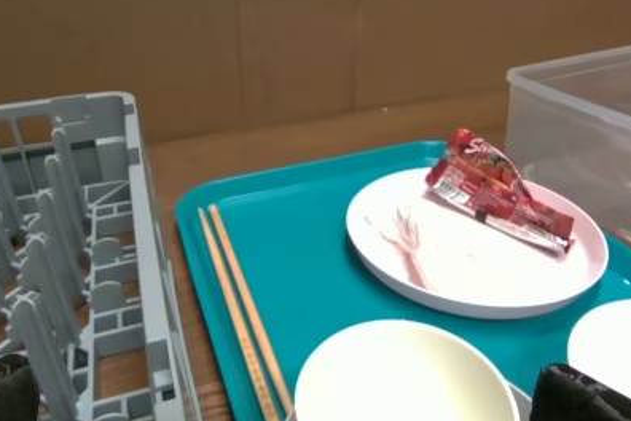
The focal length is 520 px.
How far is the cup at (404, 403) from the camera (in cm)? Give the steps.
Physical size ≈ 7.6 cm
Edges: (295, 403), (517, 403)
Apparent size = 517 - 295 = 222 px
Distance = focal length * physical size / apparent size = 520 * 7.6 / 222 = 17.8 cm
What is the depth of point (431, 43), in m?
0.659
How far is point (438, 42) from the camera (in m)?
0.661
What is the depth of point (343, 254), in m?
0.401
